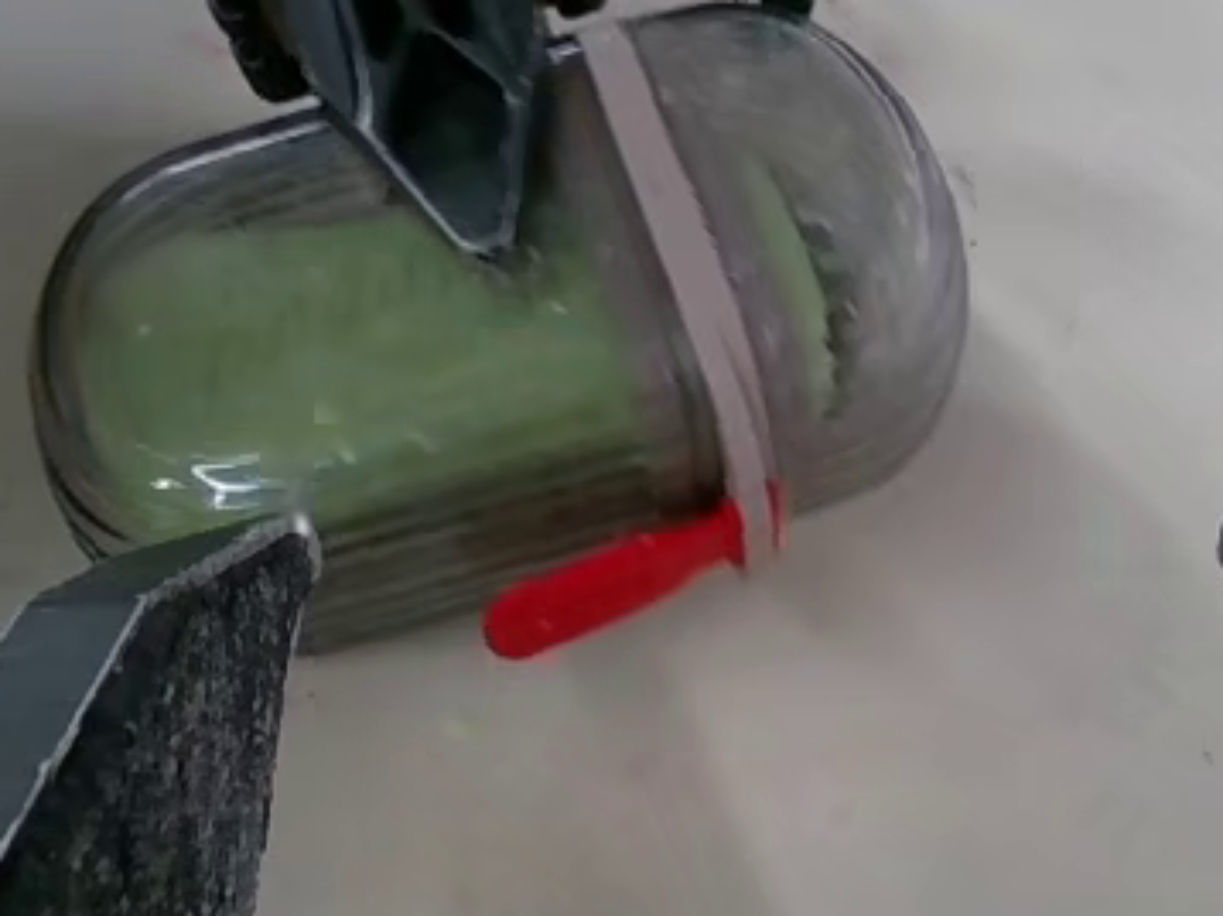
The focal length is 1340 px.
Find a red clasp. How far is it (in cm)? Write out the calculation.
Location: (613, 586)
Opposite edges: (488, 636), (742, 527)
Size in the image = sqrt((742 - 488)^2 + (636 - 527)^2) = 276 px
Actual size: about 3.3 cm
Distance from the camera = focal length * actual size / size in the image = 1340 * 3.3 / 276 = 16.0 cm
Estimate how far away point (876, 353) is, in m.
0.163
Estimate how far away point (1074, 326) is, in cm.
24.8
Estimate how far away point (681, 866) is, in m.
0.152
